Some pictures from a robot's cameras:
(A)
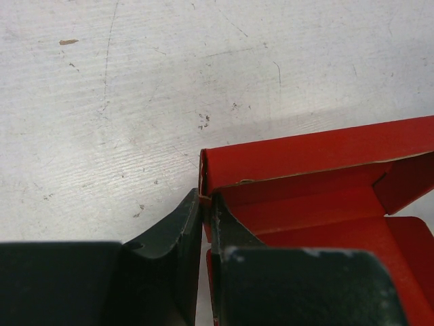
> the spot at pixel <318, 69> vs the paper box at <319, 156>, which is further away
The spot at pixel <318, 69>.
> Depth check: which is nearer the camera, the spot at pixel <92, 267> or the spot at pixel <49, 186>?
The spot at pixel <92, 267>.
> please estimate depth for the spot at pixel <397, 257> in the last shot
6.7 in.
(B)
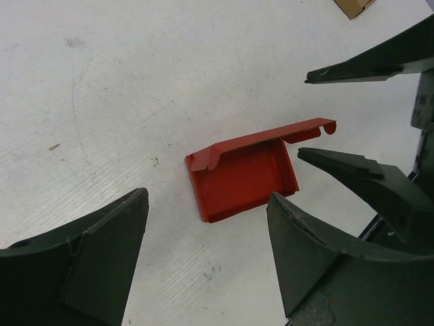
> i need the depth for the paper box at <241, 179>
13.8 in.
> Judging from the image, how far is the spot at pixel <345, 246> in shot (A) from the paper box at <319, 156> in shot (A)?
3.5 in.
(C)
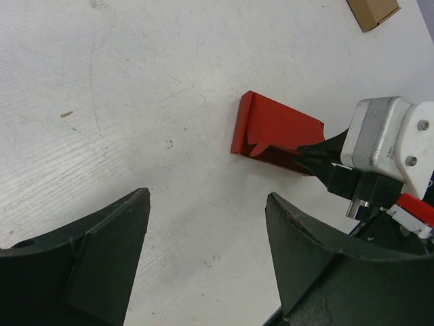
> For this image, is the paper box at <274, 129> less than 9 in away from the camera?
Nope.
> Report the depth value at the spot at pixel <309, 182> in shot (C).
15.7 in.
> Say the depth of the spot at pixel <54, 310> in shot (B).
2.7 in.
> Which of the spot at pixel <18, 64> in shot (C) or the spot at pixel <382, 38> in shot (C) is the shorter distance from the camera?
The spot at pixel <18, 64> in shot (C).
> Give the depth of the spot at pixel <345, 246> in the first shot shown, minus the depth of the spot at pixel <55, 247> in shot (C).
4.3 in.
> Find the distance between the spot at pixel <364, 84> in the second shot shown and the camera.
17.5 in.
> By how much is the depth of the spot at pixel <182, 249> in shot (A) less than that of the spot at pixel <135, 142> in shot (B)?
9.7 in.
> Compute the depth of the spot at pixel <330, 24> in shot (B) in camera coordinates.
17.5 in.
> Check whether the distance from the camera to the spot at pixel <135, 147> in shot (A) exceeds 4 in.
Yep.
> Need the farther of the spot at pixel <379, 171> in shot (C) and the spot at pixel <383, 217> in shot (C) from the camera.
The spot at pixel <383, 217> in shot (C).
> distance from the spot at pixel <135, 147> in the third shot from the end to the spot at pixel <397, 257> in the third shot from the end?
7.4 in.
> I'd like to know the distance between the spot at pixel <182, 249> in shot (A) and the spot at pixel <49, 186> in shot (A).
5.7 in.
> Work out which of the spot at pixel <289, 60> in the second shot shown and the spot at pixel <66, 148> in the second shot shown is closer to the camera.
The spot at pixel <66, 148> in the second shot shown.
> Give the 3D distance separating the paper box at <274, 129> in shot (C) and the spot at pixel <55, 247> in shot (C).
11.3 in.
